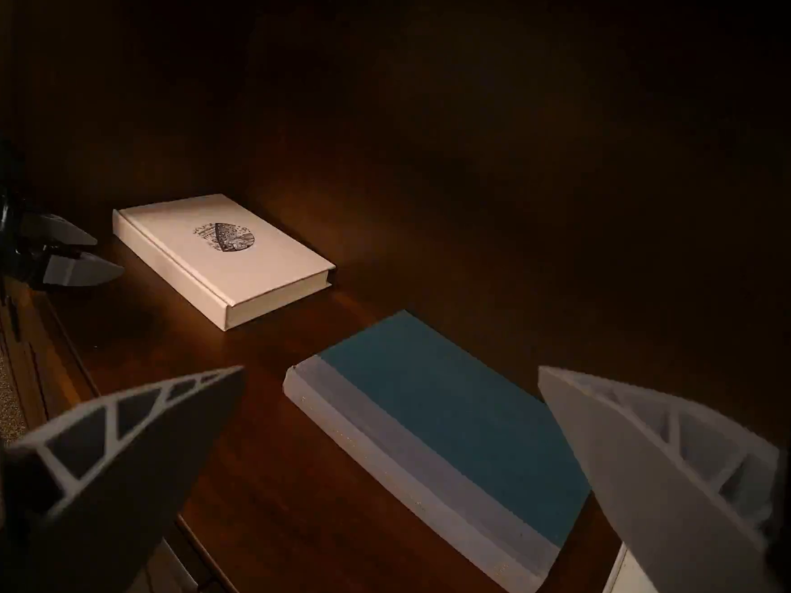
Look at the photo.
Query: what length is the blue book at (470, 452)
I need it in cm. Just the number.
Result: 23.8
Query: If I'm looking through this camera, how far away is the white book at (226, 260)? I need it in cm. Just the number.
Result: 48.2
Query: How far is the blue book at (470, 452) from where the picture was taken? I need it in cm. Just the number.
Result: 32.8
